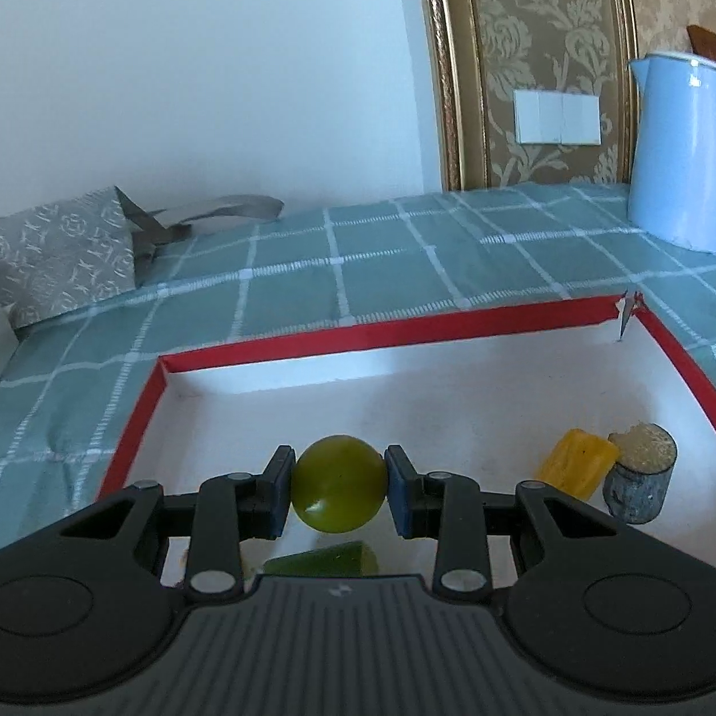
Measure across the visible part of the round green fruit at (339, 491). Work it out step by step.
True span ≈ 3.3 cm
Edges: (339, 434), (339, 533)
Span in pixels = 533 − 434 = 99 px
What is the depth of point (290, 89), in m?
0.580
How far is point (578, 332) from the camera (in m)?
0.252
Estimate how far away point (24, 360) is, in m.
0.354
